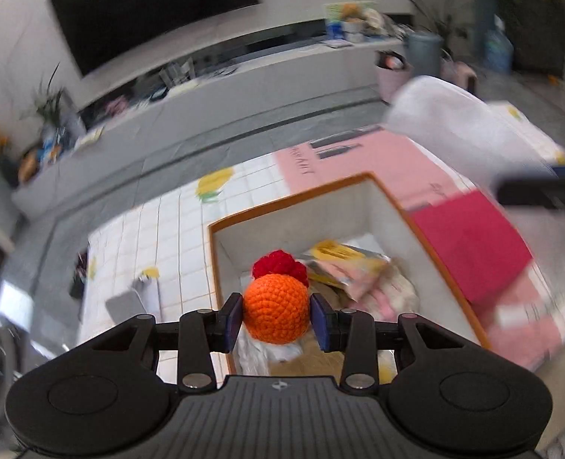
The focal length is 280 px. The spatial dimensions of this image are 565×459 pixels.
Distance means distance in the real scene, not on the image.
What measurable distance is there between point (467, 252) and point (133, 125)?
174.5 centimetres

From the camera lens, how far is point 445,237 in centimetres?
23.7

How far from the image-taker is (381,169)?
0.49 meters

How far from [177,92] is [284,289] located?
1668 millimetres

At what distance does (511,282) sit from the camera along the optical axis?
0.19 m

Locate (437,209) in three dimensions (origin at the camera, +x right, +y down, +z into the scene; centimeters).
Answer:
(16.0, -2.1, 26.0)

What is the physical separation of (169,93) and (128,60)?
396mm

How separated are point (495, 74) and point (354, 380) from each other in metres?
2.84

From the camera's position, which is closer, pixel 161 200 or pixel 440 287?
pixel 440 287

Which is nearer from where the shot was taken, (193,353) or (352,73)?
(193,353)

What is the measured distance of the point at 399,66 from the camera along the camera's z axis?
47.76 inches

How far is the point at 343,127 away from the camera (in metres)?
1.36

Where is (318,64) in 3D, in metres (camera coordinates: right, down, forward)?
(0.218, -0.987, 1.462)

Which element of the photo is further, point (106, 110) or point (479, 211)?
point (106, 110)

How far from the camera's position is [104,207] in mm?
1386

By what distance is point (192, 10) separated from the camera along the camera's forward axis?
1179mm

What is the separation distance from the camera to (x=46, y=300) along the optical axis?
103.1cm
